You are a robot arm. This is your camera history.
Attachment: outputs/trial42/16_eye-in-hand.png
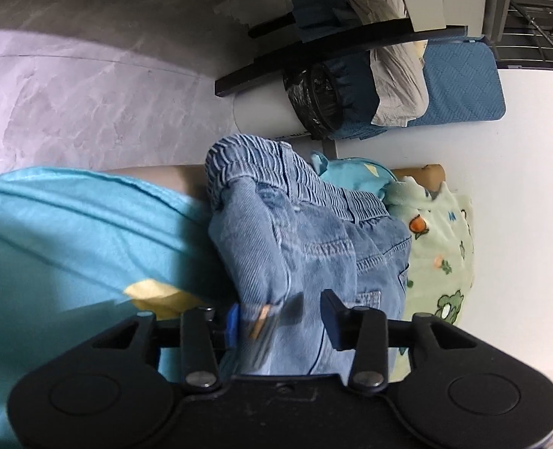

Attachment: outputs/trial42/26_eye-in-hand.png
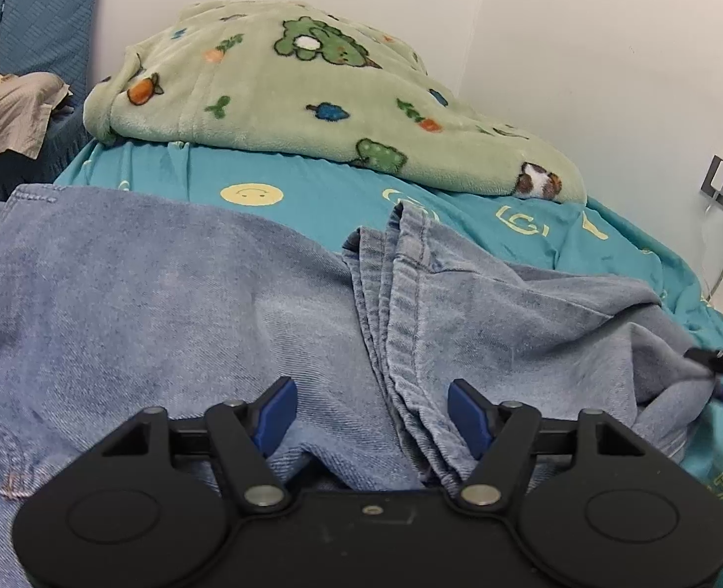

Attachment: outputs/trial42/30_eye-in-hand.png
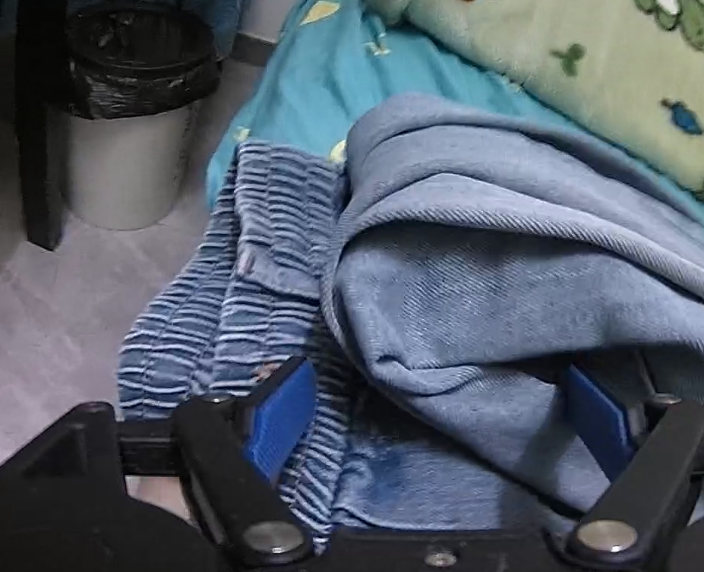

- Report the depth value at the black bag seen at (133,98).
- Roughly 24.0 inches.
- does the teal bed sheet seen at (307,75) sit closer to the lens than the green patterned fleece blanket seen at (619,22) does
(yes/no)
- Yes.
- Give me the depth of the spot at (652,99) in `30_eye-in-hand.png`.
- Roughly 21.3 inches.
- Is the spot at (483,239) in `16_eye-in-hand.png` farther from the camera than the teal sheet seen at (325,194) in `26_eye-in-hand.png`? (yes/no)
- Yes.
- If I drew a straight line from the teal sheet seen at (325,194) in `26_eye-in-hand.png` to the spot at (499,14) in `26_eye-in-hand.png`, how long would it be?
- Roughly 41.0 inches.
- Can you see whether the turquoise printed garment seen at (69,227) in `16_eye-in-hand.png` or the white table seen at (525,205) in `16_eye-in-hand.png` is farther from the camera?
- The white table.
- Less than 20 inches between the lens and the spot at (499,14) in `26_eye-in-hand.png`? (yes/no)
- No.
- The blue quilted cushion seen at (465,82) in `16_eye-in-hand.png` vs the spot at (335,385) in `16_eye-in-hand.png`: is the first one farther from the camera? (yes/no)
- Yes.
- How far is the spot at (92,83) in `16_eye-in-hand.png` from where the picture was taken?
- Roughly 16.9 inches.
